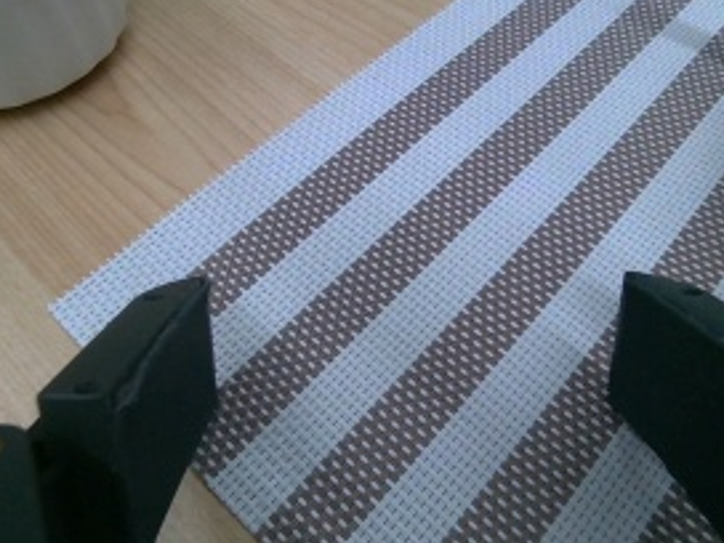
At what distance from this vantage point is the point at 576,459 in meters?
0.100

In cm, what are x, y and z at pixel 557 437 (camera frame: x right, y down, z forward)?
(3.4, 2.9, 10.2)

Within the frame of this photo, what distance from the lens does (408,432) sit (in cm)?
10.2

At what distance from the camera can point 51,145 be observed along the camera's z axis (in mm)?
136

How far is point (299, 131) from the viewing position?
0.137m

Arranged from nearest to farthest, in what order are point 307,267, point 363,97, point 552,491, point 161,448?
point 161,448, point 552,491, point 307,267, point 363,97

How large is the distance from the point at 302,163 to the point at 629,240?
0.240 ft

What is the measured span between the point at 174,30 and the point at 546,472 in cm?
14.1

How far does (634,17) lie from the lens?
157 millimetres

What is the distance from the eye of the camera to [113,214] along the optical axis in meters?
0.126

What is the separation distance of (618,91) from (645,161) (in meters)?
0.022

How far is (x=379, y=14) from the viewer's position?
0.158m

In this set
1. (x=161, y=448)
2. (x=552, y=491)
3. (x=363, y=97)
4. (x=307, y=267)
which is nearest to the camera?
(x=161, y=448)

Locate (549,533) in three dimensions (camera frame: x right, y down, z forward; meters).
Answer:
(0.031, 0.043, 0.094)

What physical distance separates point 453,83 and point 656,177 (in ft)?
0.173

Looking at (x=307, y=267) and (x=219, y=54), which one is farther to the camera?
(x=219, y=54)

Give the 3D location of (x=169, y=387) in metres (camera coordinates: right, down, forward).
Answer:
(-0.024, 0.014, 0.072)

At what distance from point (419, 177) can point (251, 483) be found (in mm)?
73

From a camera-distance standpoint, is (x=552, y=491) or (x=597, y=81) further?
(x=597, y=81)

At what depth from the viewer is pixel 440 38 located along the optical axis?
0.502 ft

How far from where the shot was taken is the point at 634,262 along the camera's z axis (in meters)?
0.119

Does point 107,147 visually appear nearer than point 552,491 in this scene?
No

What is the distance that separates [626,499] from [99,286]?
0.106 m
